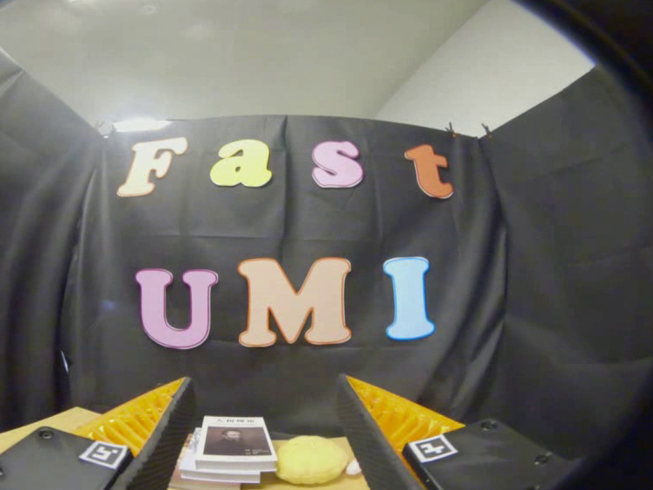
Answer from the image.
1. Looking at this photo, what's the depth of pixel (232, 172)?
Depth: 1.085 m.
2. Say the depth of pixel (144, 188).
I'd estimate 1.026 m.
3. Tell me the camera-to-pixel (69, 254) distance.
I'd estimate 0.825 m.
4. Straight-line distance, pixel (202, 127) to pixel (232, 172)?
approx 0.393 m
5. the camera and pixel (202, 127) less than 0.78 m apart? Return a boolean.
False
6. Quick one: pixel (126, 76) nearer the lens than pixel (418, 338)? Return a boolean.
False
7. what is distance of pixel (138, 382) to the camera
About 0.738 m from the camera.
